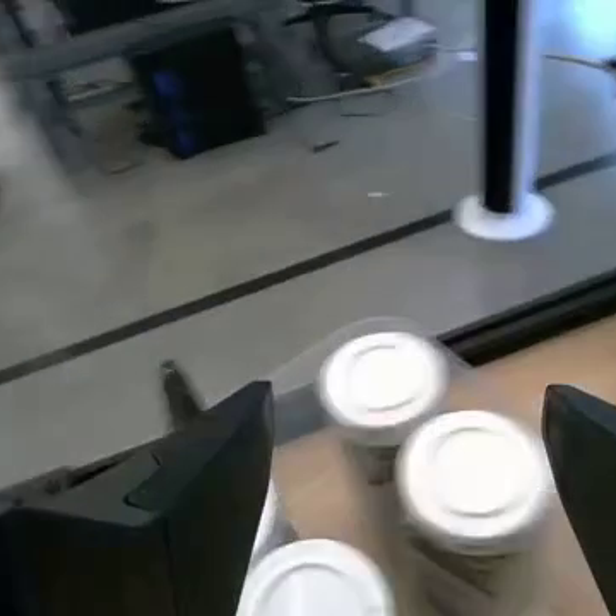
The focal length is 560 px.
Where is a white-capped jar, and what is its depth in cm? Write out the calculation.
Location: (474, 479)
Opposite edges: (406, 513), (544, 513)
Size in pixels = 544 - 406 = 138 px
Actual size ≈ 4.0 cm
Distance = focal length · actual size / size in pixels = 560 · 4.0 / 138 = 16.2 cm
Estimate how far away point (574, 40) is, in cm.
283.8
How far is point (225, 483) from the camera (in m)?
0.08
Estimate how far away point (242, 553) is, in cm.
8.6
